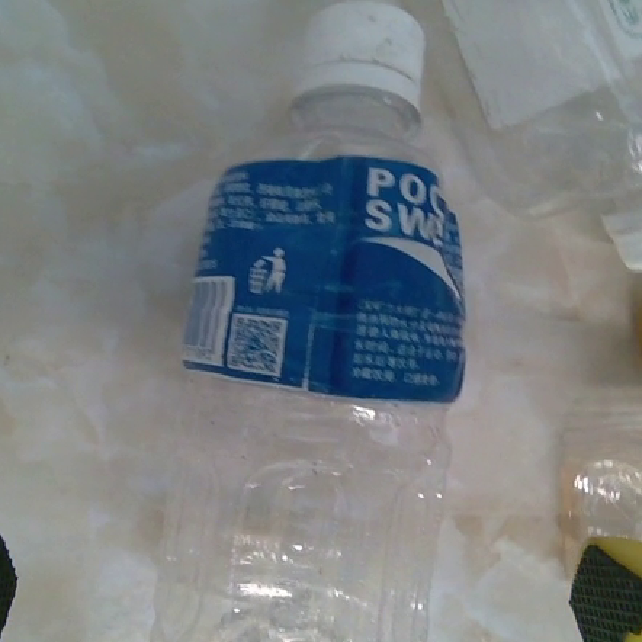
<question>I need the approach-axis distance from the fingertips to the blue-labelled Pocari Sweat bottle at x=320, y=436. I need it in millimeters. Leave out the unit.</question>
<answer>75</answer>
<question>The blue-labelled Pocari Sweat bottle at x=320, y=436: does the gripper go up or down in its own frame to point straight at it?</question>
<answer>down</answer>
